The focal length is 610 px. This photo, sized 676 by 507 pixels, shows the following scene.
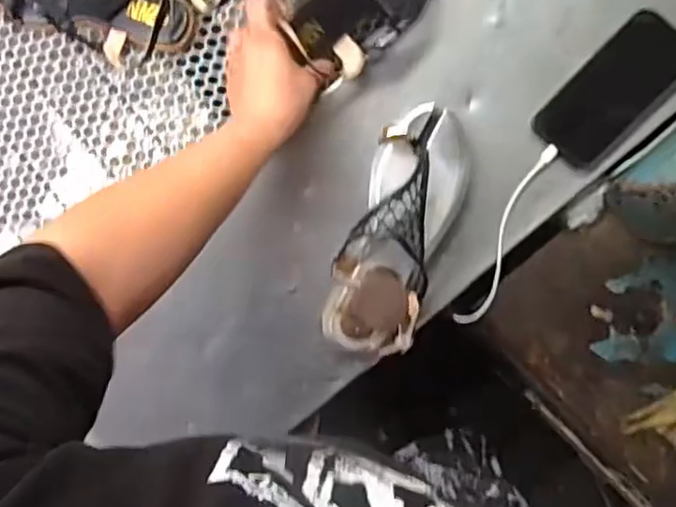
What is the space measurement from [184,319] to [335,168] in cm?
22.3

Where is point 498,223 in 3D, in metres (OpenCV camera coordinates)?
(0.156, -0.030, 0.641)

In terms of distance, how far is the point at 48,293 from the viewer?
32.8 cm

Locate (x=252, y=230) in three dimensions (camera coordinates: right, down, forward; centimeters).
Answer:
(-9.1, -2.5, 63.5)

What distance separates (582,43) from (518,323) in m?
0.285

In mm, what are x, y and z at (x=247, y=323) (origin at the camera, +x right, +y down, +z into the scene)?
(-98, 75, 649)

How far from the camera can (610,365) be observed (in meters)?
0.681

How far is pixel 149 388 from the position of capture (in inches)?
24.30

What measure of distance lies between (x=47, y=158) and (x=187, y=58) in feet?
0.645

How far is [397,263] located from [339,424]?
91.4 cm

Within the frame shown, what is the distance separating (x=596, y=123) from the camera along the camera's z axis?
76.5 centimetres

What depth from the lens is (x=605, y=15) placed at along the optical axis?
618 mm

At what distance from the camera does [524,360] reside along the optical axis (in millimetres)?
686

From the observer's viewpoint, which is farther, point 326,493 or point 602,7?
point 602,7

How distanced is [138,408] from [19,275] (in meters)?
0.332

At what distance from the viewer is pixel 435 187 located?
0.603 metres

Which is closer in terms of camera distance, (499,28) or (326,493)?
(326,493)

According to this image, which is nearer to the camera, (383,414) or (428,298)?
(428,298)

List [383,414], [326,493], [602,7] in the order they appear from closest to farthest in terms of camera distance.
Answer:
[326,493]
[602,7]
[383,414]

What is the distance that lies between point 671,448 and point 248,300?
1.501 ft

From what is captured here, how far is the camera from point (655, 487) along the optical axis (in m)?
0.706

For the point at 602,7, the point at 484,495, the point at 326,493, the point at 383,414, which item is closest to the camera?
the point at 326,493

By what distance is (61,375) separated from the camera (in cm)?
26.6
